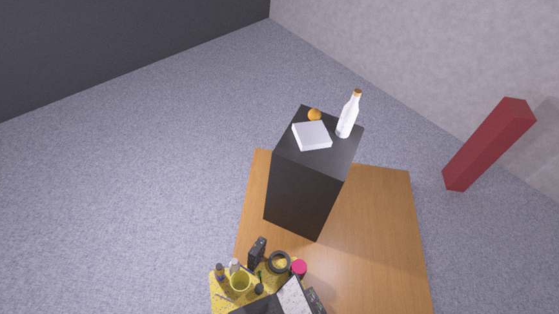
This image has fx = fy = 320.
estimated 3D distance, the jar at (298, 267) to the box at (311, 135) (cm) ... 61
range to the surface at (157, 215) (cm) ... 246
the cup at (240, 282) depth (from camera) (cm) ... 149
the ball at (314, 114) z distance from camera (cm) ... 137
the ball at (314, 114) distance from the cup at (240, 282) (cm) ... 84
the jar at (298, 267) camera distance (cm) ... 146
distance from the surface at (280, 181) to the surface at (83, 245) (cm) ... 170
